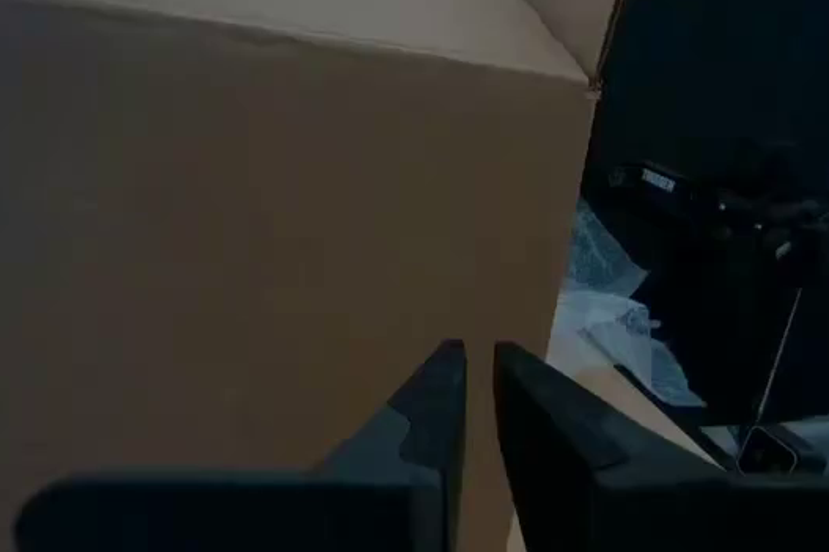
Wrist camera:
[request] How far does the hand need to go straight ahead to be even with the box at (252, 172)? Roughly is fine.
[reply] 7 cm.
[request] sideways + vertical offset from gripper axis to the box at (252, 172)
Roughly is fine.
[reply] 7 cm left / 3 cm up.
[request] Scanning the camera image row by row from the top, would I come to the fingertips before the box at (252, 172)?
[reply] No.
